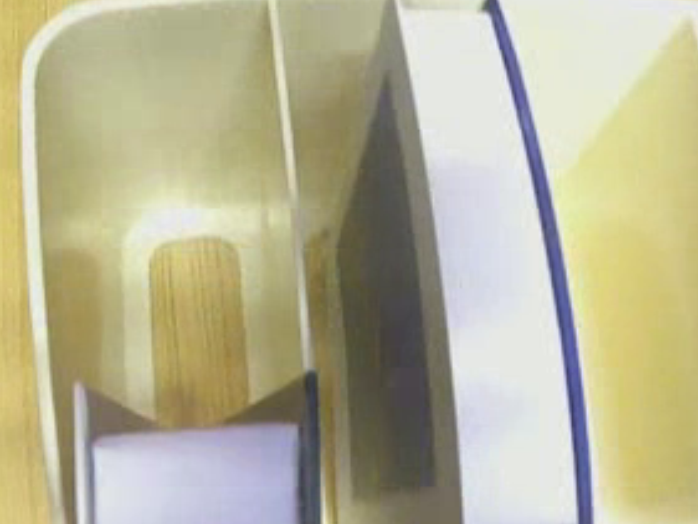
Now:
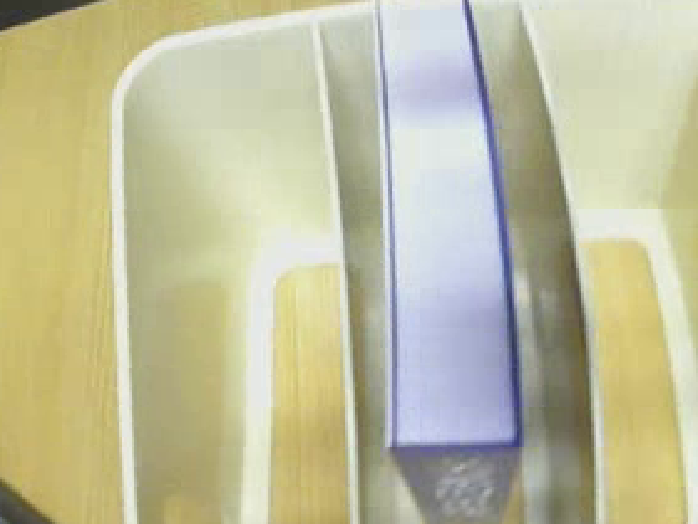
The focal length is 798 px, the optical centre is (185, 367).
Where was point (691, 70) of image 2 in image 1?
[631, 83]
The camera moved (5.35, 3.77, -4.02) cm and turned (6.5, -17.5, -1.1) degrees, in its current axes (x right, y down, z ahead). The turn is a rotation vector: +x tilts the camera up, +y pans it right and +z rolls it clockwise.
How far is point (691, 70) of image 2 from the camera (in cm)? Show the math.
Match in image 1: (631, 83)
Lens distortion: too large to triangulate
Estimated depth ≈ 25.9 cm
